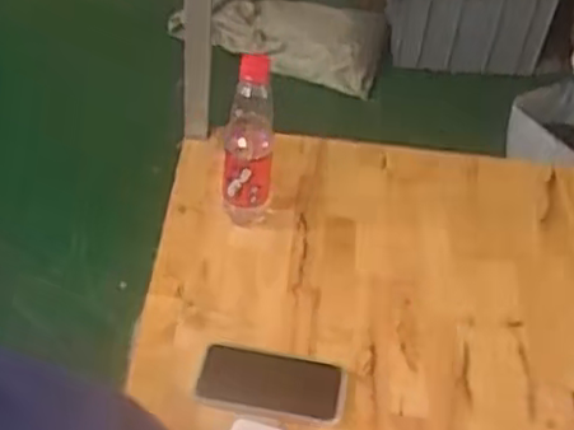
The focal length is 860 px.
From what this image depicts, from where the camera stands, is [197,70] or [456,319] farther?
[197,70]

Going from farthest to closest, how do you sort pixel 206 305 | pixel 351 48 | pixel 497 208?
pixel 351 48 > pixel 497 208 > pixel 206 305

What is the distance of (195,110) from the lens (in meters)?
1.126

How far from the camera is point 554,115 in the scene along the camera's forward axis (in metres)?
2.775

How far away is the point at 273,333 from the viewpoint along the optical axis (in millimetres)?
893

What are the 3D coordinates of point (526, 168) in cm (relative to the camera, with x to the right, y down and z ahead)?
(31.1, -6.0, 112.4)

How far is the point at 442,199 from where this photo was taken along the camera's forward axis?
1.064m

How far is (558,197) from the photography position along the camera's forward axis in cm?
108.2

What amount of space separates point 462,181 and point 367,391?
1.271 ft

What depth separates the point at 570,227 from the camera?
3.470 ft

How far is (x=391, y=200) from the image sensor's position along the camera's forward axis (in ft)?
3.592

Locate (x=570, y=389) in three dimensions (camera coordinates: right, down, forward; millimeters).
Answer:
(290, 179, 875)

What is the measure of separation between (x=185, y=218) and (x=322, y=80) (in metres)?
1.787

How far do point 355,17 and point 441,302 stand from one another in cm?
184.6

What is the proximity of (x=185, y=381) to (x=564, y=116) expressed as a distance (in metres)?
2.181

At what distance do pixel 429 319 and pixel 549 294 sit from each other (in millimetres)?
151

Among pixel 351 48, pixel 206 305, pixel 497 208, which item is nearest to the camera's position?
pixel 206 305

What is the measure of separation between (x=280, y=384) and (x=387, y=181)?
1.162 feet

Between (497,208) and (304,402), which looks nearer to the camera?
(304,402)

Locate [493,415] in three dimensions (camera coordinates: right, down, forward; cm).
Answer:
(20.4, 19.9, 84.6)

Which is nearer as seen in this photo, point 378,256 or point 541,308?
point 541,308

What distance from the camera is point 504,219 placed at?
105.7 centimetres

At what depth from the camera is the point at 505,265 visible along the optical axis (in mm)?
1009
